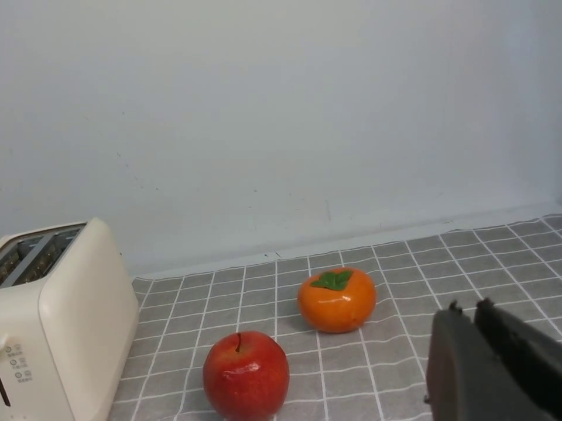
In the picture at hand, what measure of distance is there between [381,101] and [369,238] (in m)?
0.168

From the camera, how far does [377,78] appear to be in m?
0.617

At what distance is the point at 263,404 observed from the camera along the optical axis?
38.1cm

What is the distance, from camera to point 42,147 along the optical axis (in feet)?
2.065

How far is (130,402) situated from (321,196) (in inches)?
13.52

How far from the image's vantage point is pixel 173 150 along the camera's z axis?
2.090 feet

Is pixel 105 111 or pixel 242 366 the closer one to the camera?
pixel 242 366

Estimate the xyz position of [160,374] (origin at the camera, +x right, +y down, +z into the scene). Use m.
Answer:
(-0.106, 0.144, 0.461)

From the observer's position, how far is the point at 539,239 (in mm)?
601

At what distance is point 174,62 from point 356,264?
0.309 m

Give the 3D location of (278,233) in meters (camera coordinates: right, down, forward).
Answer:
(-0.003, 0.029, 0.683)

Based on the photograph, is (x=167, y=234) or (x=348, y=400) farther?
(x=167, y=234)

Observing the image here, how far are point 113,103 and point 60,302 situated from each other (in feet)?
0.971

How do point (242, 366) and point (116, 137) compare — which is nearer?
point (242, 366)

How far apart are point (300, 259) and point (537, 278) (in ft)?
0.825

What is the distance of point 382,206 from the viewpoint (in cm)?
67.7

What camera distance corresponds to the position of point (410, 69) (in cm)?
61.5

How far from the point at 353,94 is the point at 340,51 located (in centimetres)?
5.1

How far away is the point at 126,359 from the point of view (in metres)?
0.490

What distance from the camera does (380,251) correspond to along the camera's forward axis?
631 mm

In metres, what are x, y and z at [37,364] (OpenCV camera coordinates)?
(-0.181, 0.115, 0.385)
